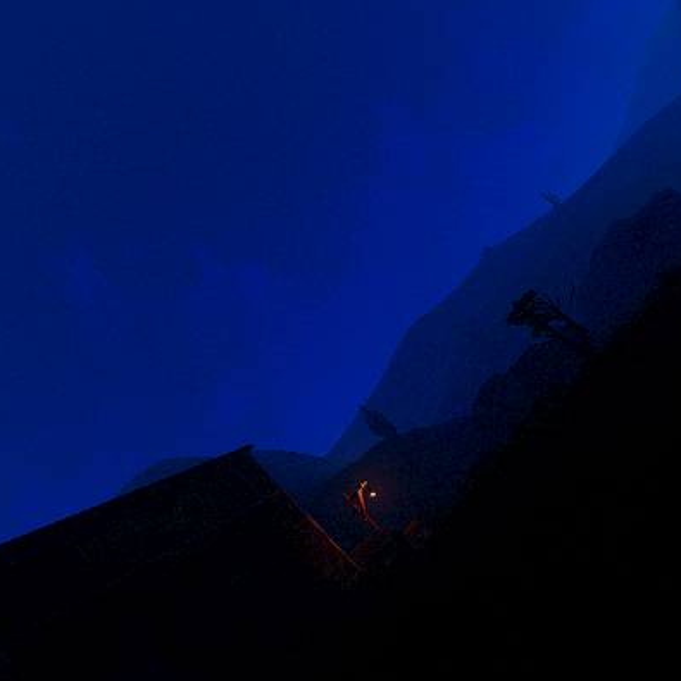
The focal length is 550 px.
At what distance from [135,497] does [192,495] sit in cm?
182

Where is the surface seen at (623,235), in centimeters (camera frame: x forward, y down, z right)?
(4363, -832, 2271)

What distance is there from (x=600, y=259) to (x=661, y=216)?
214 inches

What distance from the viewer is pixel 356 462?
40.9 metres

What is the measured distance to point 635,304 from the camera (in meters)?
31.5

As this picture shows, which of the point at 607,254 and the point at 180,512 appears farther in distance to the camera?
the point at 607,254

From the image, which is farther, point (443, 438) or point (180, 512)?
point (443, 438)

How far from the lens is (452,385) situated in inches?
3023

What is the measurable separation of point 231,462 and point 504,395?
19897 millimetres

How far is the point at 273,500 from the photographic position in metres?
19.4

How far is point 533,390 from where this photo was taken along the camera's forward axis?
31949 millimetres

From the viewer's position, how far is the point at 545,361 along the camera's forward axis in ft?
103

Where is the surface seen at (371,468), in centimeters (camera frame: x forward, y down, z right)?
(3782, 896, 219)

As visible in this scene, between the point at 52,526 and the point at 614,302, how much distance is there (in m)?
43.7

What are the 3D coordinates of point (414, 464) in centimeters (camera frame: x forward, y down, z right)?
(3718, 861, 511)

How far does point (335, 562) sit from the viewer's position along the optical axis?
60.5 ft

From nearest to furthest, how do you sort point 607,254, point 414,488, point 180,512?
point 180,512
point 414,488
point 607,254

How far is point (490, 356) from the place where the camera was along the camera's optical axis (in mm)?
69817

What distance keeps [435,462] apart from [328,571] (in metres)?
20.9

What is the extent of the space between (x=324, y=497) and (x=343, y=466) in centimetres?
2605

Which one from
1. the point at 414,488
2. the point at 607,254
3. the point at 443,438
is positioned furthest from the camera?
the point at 607,254

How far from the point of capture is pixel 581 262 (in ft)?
206
